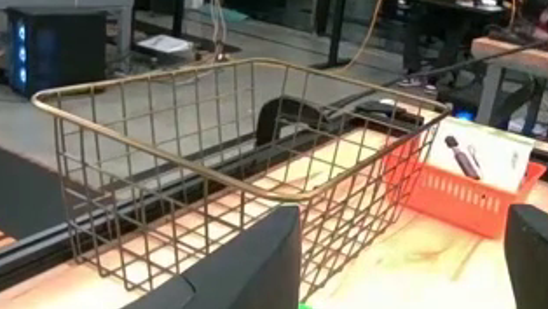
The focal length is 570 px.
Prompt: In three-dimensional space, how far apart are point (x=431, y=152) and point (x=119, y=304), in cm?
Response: approximately 35.6 cm

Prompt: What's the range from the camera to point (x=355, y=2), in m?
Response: approximately 4.816 m

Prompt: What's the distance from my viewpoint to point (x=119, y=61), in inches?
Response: approximately 153.0 in

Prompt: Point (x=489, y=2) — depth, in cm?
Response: approximately 420.9 cm

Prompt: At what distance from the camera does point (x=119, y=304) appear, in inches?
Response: approximately 15.7 in

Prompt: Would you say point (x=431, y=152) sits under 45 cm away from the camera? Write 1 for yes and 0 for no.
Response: 0

